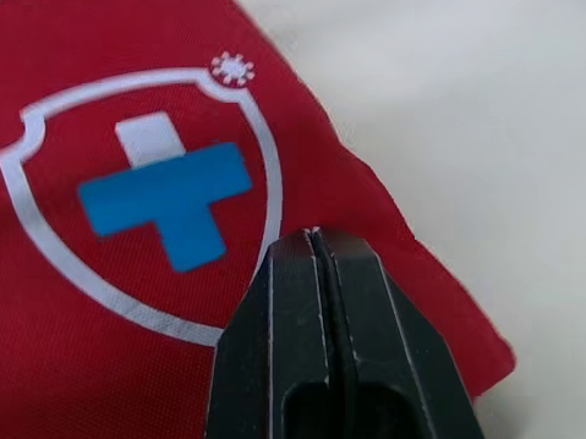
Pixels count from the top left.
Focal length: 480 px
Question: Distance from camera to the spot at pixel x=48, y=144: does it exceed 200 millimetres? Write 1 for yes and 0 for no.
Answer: 0

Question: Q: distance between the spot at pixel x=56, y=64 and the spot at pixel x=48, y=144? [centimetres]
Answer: Somewhere around 2.9 centimetres.

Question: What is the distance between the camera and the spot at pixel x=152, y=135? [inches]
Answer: Approximately 4.6 inches.

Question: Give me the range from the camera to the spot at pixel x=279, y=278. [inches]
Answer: Approximately 2.7 inches.

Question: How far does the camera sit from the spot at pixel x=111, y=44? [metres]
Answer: About 0.131 metres.

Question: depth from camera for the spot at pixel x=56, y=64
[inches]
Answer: The depth is 4.9 inches.

